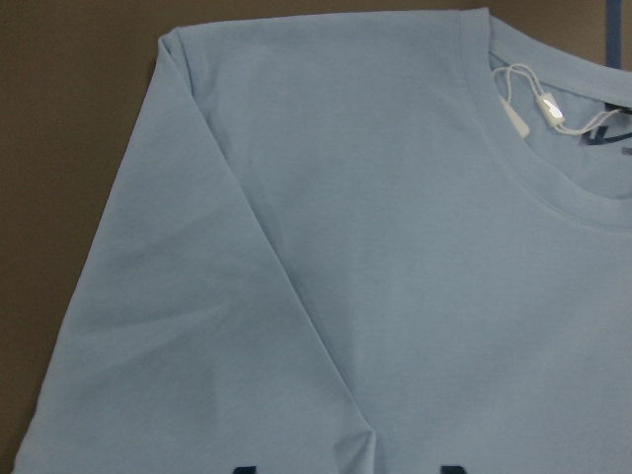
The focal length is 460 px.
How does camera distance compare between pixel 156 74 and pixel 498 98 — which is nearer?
pixel 156 74

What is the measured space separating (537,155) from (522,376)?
114 millimetres

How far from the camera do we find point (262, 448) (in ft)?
0.628

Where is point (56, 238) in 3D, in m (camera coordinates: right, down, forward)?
(-0.112, -0.001, 0.198)

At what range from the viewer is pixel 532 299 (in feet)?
0.736

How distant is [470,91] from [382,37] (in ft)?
0.179

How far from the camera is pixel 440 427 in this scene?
20.4 cm

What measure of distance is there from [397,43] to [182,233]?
14.9 cm

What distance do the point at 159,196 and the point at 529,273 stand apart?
181 mm

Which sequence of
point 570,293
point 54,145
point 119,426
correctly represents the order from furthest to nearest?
point 570,293
point 54,145
point 119,426

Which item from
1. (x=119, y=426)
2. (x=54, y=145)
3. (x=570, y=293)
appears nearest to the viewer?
(x=119, y=426)

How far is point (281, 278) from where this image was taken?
0.682 feet

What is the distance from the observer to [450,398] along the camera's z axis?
20.8 centimetres

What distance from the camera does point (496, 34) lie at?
253 mm

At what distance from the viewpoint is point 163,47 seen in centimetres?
21.9

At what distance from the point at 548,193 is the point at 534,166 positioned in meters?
0.016

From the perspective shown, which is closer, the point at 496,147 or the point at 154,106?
the point at 154,106

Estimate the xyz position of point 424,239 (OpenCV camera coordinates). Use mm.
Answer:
(52, 0, 222)

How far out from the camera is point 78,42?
0.715 feet

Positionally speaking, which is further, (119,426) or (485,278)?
(485,278)

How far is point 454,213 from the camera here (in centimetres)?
22.8

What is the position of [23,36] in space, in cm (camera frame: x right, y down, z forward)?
(-13.8, -9.6, 21.5)

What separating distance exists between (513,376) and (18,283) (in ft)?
0.730
